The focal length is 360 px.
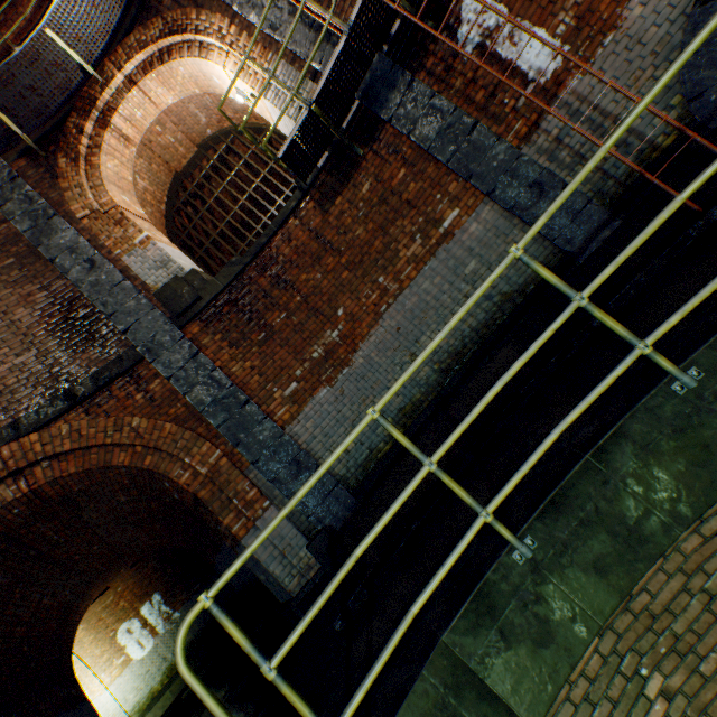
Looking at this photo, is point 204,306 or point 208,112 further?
point 208,112

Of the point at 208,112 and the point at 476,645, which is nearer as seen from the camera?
the point at 476,645

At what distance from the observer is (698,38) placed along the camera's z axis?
1792mm

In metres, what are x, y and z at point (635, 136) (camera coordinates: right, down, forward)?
(3.51, -2.82, 4.54)

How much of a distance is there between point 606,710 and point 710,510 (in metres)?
1.50

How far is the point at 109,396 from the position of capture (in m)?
5.64

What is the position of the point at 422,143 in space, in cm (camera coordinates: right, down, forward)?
(98, -326, 545)

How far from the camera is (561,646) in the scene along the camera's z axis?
2.16 m

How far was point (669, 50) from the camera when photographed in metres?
4.12

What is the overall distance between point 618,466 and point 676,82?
4833 millimetres

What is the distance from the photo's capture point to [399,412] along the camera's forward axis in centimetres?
586

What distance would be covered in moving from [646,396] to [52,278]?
27.4ft

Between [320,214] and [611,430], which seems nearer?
[611,430]

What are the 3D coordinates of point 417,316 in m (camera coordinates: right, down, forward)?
(0.97, -0.70, 5.94)

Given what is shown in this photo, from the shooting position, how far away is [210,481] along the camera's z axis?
545 centimetres

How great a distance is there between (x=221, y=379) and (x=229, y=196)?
845 cm

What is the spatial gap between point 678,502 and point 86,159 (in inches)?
391

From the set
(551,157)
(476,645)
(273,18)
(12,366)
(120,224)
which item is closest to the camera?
(476,645)

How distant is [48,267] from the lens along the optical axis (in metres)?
6.32

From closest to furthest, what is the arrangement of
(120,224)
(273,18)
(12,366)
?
1. (12,366)
2. (273,18)
3. (120,224)

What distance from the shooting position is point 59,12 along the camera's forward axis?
6215 mm

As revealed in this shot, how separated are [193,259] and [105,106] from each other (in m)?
3.50

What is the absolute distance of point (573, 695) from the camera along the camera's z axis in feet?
7.78
